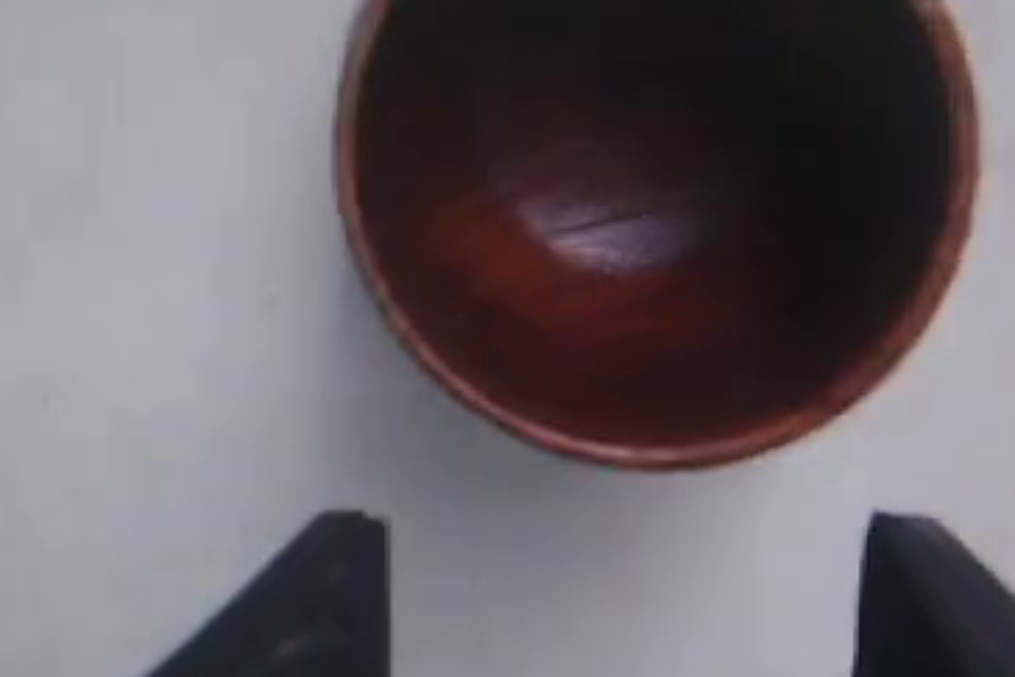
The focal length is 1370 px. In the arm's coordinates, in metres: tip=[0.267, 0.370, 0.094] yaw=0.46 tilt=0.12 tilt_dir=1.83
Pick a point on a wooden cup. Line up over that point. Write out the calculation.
Wooden cup: pixel (656, 149)
Where the gripper would land: (620, 456)
Gap right in the picture ≈ 0.006 m
Gap up in the picture ≈ 0.026 m
Picture right, in the arm's axes = (cos(yaw), sin(yaw)) = (cos(0.46), sin(0.46)) = (0.896, 0.444)
Picture up, in the arm's axes = (-sin(yaw), cos(yaw)) = (-0.444, 0.896)
Move = gap right * picture right + gap up * picture up = 0.006 * (0.896, 0.444) + 0.026 * (-0.444, 0.896) = (-0.006, 0.026) m
New position = tip + move = (0.267, 0.370) + (-0.006, 0.026) = (0.261, 0.396) m
Distance to move = sqrt((-0.006)^2 + 0.026^2) = 0.027 m
Lined up before the move (within 0.02 m)? 0.027 >= 0.02, so no
